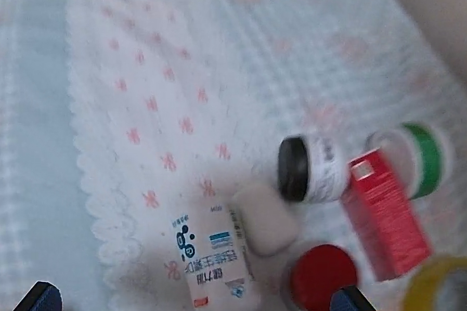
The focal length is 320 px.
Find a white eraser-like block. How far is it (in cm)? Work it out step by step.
Pixel: (264, 220)
Endpoints: (245, 183), (282, 250)
Size in the image = sqrt((282 - 245)^2 + (250 - 183)^2) = 77 px
Actual size ≈ 5.8 cm
Distance = focal length * actual size / size in the image = 320 * 5.8 / 77 = 24.1 cm
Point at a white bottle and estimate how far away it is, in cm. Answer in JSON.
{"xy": [215, 269], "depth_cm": 19.2}
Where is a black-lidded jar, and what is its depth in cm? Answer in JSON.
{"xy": [309, 176], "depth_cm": 21.2}
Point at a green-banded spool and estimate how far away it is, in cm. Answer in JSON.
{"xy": [423, 158], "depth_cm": 20.3}
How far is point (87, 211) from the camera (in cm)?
24.3
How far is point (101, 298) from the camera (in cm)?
22.1
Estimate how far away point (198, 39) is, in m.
0.31
